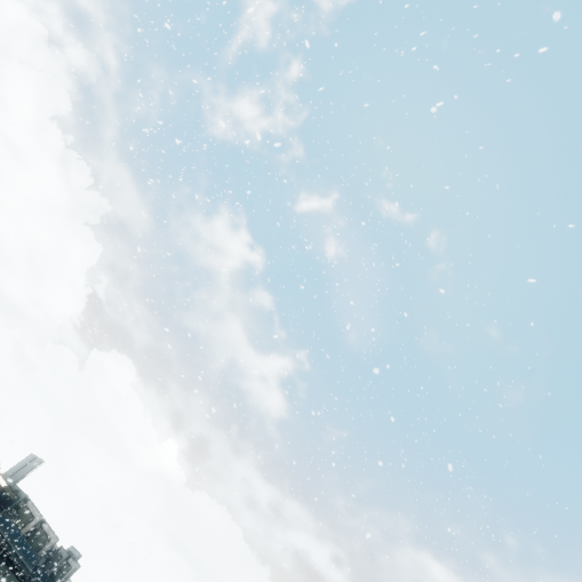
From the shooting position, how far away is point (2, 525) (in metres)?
19.5

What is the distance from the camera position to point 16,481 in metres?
24.6

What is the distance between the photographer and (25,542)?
66.6 feet

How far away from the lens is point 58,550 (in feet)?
79.0

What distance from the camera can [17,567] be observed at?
19.2 m

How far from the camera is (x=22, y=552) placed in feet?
65.1

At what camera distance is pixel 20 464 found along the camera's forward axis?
88.7 ft

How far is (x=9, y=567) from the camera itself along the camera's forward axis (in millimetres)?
19477
